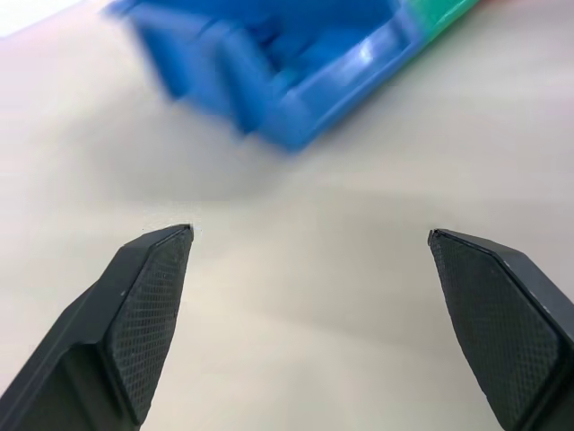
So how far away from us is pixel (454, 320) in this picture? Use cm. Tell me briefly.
In camera coordinates, pixel (454, 320) has a depth of 8.9 centimetres.
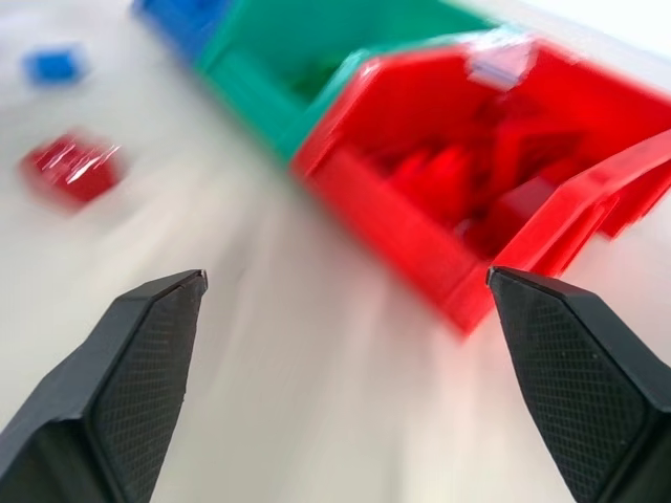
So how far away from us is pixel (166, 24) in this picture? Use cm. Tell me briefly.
In camera coordinates, pixel (166, 24) has a depth of 28.7 centimetres.
